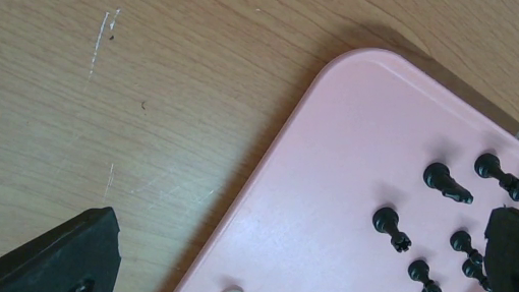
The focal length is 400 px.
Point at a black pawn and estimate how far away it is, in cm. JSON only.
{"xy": [386, 219], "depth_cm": 25.7}
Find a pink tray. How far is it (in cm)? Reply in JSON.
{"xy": [297, 242], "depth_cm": 25.3}
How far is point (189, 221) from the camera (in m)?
0.230
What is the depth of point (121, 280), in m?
0.227
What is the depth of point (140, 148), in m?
0.207
